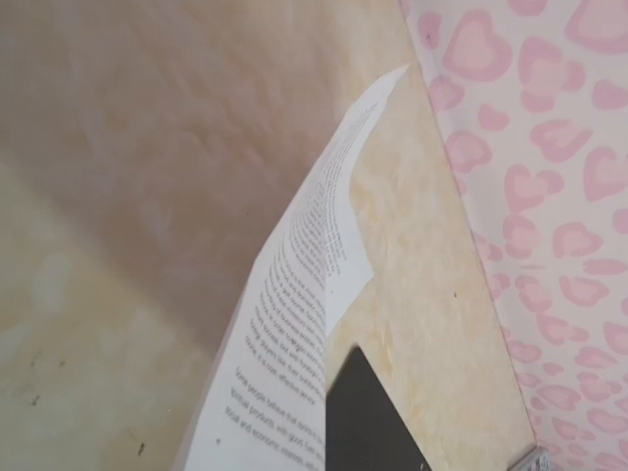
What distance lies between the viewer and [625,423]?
705 mm

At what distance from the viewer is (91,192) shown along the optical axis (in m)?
0.231

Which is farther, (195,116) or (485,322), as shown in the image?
(485,322)

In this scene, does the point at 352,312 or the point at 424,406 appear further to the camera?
the point at 424,406

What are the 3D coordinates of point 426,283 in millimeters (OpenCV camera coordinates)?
(128, 50, 482)

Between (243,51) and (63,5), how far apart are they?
0.337 feet

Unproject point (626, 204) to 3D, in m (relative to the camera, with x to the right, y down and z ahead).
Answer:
(0.374, -0.035, 0.482)

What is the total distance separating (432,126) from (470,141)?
69mm

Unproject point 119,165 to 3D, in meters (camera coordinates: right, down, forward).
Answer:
(-0.095, -0.032, 0.241)

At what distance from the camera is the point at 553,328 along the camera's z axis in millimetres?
659

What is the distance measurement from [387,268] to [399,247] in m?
0.029

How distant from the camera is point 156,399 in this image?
0.823ft

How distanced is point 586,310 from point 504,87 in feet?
1.135

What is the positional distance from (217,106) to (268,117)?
4.1cm

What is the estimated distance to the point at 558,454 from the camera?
866mm

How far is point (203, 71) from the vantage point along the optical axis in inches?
10.94

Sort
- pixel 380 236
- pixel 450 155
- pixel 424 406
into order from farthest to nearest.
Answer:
pixel 450 155 → pixel 424 406 → pixel 380 236

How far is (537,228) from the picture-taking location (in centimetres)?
56.6

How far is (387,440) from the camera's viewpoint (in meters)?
0.414

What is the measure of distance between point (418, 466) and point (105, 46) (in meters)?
0.442

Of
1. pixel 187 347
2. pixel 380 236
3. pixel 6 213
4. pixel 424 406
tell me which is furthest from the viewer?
pixel 424 406

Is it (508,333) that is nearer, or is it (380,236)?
(380,236)

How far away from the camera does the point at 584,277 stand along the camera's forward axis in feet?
1.881
